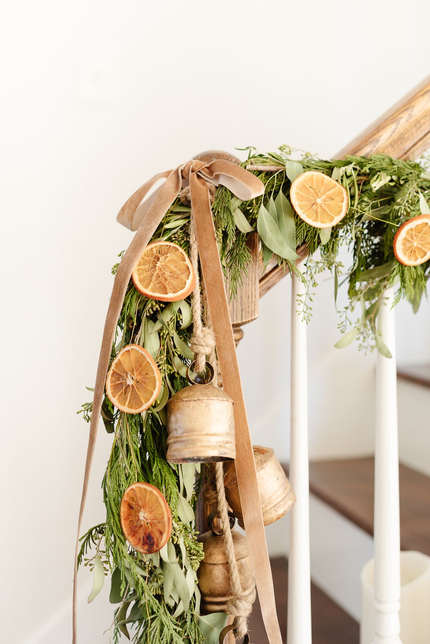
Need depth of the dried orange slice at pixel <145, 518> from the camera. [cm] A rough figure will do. Close to 70 centimeters.
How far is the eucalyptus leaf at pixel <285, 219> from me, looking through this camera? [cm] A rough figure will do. Around 76 centimeters.
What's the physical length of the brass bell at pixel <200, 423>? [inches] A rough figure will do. It's about 4 inches long.
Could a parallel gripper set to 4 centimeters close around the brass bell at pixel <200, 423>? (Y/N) N
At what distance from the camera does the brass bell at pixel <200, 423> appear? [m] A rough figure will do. It's roughly 0.68 meters from the lens.
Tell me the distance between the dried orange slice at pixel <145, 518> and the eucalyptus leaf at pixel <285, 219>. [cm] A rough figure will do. approx 33 centimeters
